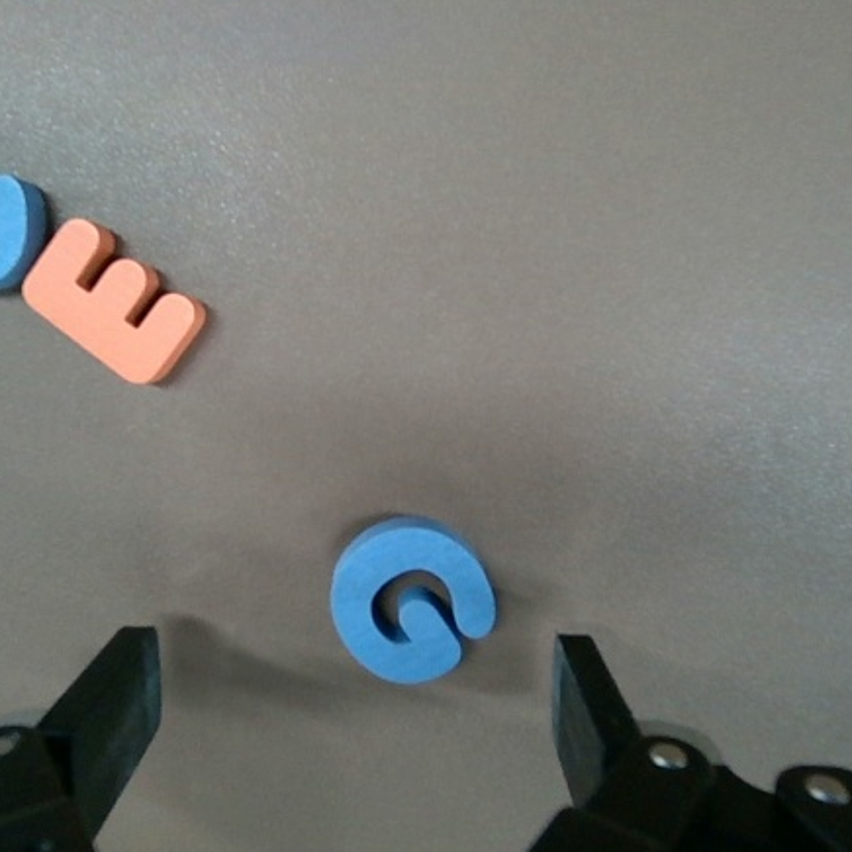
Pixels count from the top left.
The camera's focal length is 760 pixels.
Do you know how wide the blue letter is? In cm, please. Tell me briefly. From the image, the width of the blue letter is estimated at 3.2 centimeters.
